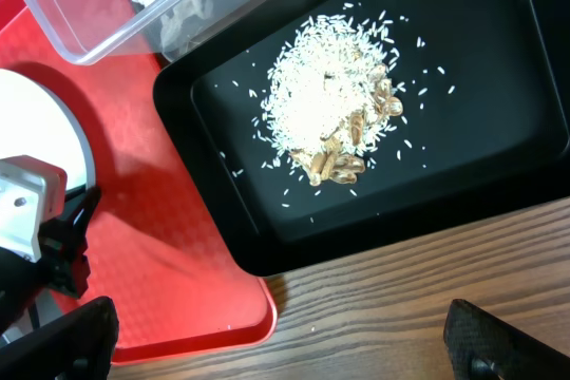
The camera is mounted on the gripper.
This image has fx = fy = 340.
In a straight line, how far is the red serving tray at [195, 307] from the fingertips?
Close to 319 mm.
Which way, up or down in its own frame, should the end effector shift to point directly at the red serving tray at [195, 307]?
It's down in the gripper's frame.
